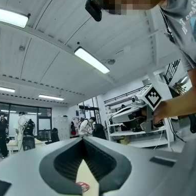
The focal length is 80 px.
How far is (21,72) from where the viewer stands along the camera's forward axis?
148.3 cm

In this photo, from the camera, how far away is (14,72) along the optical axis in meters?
1.34

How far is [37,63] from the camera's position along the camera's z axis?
4.904 feet

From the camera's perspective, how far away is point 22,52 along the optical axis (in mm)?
1039
